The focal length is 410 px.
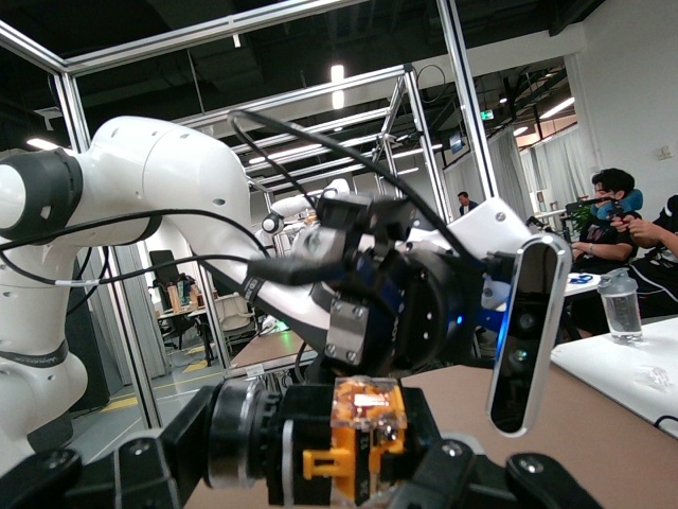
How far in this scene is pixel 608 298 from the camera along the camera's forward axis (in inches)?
44.96

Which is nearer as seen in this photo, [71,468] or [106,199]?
[71,468]

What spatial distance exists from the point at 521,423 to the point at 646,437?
0.693 metres

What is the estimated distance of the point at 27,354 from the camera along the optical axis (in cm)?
56.0

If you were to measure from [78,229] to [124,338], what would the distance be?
2.902 feet

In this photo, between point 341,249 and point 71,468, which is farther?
point 341,249

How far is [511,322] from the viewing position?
23.4cm

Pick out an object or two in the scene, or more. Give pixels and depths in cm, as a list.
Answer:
- switch [361,440]: 12.0 cm

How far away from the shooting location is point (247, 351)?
2.241 meters

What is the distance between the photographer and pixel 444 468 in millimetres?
104

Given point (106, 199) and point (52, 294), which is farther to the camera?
point (52, 294)

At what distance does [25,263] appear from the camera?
1.627 feet

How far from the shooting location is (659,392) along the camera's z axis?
2.760 ft

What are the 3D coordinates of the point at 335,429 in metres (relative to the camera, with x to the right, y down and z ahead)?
(-0.002, 0.052, 0.121)

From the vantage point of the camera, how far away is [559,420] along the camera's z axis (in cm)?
83.6

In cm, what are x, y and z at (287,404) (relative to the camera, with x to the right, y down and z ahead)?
(-1.7, 4.7, 12.9)

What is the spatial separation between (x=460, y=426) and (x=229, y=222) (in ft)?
2.417

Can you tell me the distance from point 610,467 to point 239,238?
0.695 m
